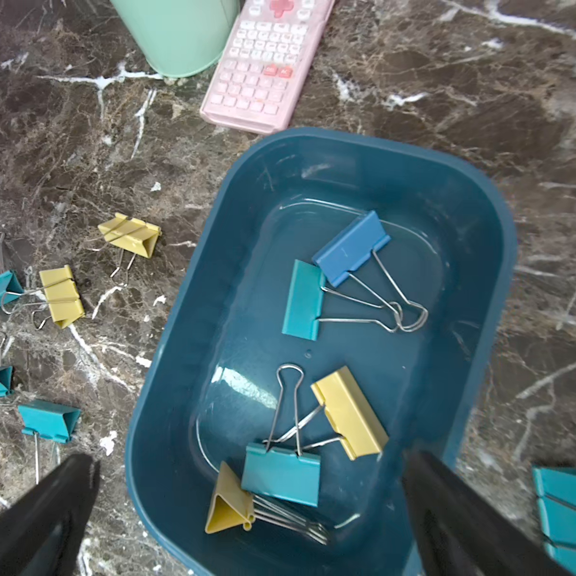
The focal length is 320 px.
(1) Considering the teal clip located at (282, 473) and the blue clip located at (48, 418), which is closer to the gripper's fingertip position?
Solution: The teal clip.
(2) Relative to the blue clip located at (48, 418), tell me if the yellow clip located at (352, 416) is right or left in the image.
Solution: Right.
